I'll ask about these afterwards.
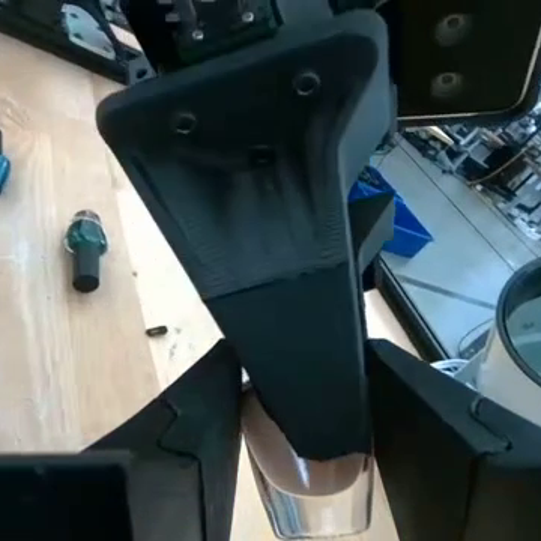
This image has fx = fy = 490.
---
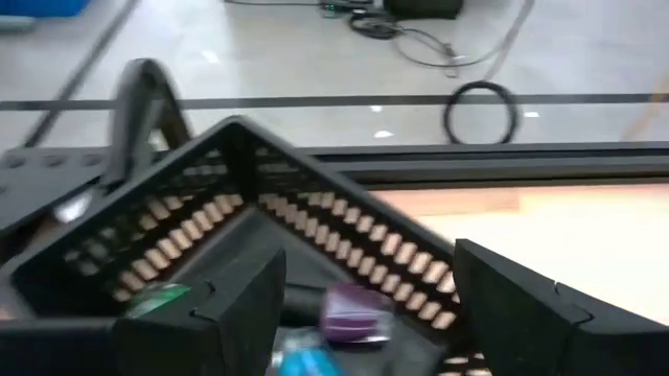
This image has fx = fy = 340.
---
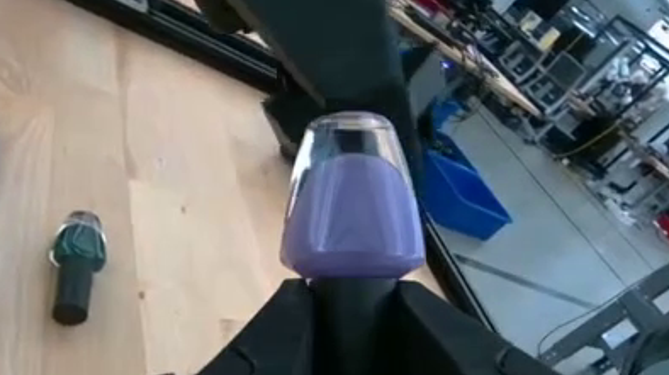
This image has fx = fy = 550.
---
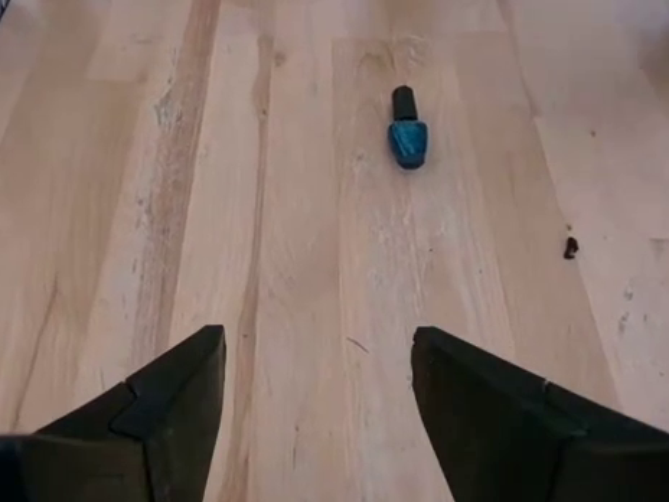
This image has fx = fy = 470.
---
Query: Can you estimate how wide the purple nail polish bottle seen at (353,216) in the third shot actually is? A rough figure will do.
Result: About 2 cm.
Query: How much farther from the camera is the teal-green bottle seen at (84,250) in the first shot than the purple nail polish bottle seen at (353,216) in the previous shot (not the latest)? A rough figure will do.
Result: 20 cm.
